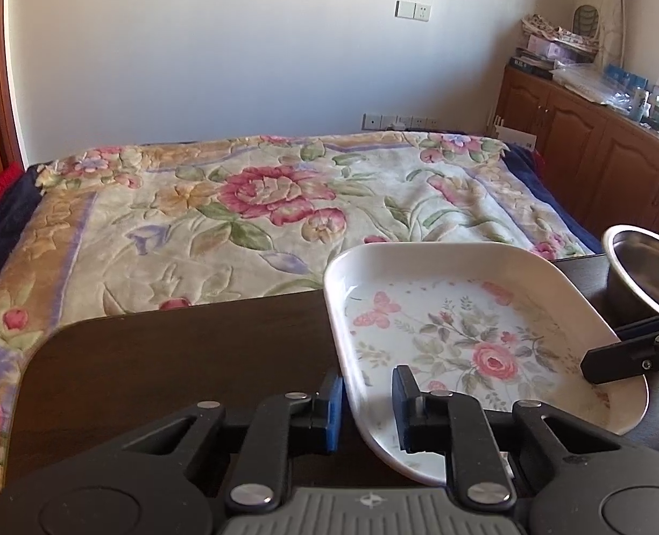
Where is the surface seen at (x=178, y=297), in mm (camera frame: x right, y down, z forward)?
(-242, 46, 612)

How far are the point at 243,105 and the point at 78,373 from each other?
5.702 feet

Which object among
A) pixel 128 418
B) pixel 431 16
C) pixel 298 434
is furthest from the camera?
pixel 431 16

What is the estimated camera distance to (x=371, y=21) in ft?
5.180

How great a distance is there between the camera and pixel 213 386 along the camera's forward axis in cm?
18.9

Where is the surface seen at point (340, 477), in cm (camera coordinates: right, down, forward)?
(0.3, 8.9, 15.4)

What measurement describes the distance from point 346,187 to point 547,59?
1.428 m

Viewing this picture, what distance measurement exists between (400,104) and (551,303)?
1.875m

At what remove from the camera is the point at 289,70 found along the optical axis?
1.657 meters

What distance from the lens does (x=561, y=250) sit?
0.803 m

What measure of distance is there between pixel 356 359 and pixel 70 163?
1081 millimetres

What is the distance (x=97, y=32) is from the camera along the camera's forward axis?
4.257 ft

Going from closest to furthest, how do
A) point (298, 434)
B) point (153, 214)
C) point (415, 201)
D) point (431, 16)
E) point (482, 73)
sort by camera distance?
point (298, 434) < point (153, 214) < point (415, 201) < point (431, 16) < point (482, 73)

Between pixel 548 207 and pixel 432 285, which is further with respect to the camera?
pixel 548 207

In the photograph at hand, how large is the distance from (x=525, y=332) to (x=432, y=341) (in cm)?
5.5

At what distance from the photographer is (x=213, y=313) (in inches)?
8.96

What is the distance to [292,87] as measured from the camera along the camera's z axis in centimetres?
171.2

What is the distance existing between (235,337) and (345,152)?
95.5 cm

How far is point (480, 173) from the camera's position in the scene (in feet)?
3.486

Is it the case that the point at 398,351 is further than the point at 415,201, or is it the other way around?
the point at 415,201

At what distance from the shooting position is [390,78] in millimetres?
1780

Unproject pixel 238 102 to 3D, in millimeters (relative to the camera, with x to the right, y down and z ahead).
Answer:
(-428, -748, 1689)

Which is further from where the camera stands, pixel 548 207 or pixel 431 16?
pixel 431 16
